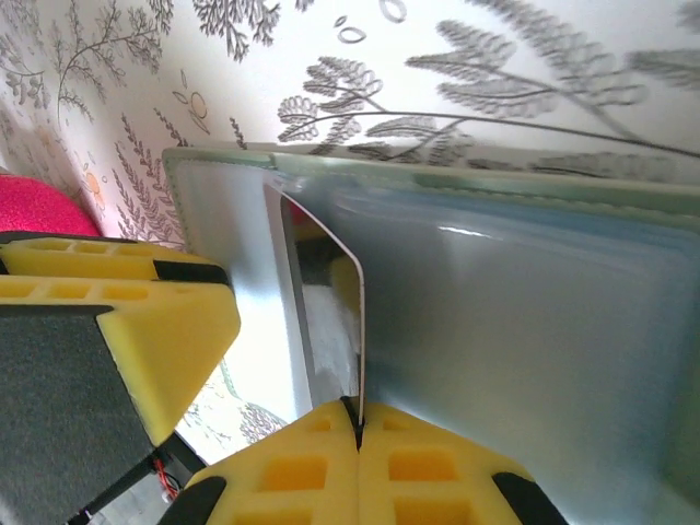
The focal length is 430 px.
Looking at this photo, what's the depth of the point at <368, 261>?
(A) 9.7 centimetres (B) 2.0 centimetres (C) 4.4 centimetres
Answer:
A
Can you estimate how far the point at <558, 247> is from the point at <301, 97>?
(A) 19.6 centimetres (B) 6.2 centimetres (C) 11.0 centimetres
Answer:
B
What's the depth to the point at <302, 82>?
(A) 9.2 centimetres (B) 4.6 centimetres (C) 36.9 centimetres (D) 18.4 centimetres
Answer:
A
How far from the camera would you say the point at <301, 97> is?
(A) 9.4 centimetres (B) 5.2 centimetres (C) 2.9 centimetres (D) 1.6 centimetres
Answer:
A
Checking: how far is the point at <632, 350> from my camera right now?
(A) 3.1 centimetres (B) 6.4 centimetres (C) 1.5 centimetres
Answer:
B
